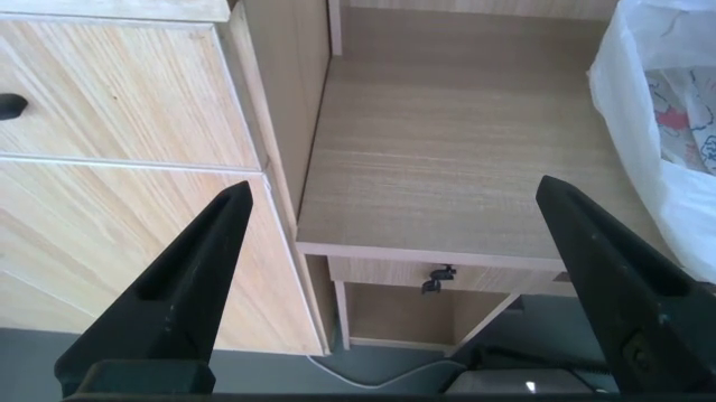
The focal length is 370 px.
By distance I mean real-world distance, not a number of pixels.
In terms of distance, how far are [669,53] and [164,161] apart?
65.7 cm

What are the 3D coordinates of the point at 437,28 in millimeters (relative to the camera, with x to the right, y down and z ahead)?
(138, -297, 632)

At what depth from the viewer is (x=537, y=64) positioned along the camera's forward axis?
583 millimetres

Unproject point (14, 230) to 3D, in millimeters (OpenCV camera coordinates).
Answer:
(-402, 34, 424)

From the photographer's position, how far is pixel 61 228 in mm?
413

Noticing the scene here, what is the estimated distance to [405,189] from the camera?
0.436 m

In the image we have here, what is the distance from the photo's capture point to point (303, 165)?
424 millimetres

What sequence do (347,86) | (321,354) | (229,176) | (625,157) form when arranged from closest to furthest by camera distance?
(229,176)
(625,157)
(347,86)
(321,354)

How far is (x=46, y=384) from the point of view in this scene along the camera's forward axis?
39.07 inches

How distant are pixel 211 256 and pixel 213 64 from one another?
16.4cm

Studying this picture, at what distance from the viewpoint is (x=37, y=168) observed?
12.57 inches

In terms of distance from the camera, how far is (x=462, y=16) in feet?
2.148

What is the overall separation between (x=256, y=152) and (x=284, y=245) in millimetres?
157

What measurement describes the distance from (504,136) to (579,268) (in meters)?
0.423

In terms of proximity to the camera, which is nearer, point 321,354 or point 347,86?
point 347,86

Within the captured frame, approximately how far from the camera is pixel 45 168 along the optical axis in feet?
1.045

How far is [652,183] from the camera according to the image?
35.1cm

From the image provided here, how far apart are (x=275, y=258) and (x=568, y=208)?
37.6 centimetres

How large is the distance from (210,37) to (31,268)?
540 millimetres

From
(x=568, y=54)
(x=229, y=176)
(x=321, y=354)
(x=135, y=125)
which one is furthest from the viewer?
(x=321, y=354)

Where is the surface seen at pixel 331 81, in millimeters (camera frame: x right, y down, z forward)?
(-39, -177, 544)

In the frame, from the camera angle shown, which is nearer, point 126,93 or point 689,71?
point 126,93

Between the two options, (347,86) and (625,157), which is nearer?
(625,157)
